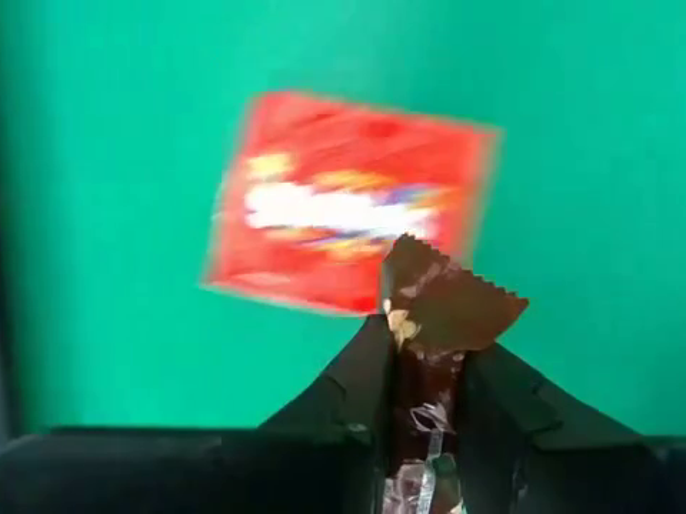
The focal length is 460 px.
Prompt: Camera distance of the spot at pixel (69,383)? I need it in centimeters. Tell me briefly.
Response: About 19.7cm from the camera.

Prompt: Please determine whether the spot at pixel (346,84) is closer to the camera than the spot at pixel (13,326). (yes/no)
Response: Yes

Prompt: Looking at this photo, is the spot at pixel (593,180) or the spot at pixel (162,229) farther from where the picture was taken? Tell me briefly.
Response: The spot at pixel (162,229) is the farther one.

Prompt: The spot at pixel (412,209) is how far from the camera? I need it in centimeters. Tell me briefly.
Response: I'd estimate 15.9cm.

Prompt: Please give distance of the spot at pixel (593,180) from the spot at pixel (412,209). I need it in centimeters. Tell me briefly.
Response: About 6.1cm, straight-line.

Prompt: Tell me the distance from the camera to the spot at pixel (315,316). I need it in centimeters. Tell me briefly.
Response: I'd say 17.3cm.

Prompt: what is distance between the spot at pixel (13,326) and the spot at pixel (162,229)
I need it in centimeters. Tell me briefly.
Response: ~7.9cm

